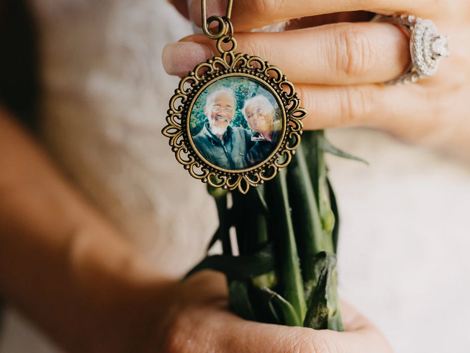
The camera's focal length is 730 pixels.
Input: At what distance from the camera does the diamond engagement ring seen at (419, 46) appear? In centimeters, please. Just the number.
Output: 18.2
Input: Give the 3D distance separating the diamond engagement ring seen at (419, 46) and the spot at pixel (313, 127). In centimeters, please. Just the number.
Output: 3.3
Input: Please estimate how far the photo charm pendant seen at (233, 95) lies from the spot at pixel (291, 159). In centimeters, please. Just the number.
Output: 2.2
Input: How far is the photo charm pendant seen at (233, 95) from where the picture was taken? In centimeters, please. Just the number.
Output: 17.7
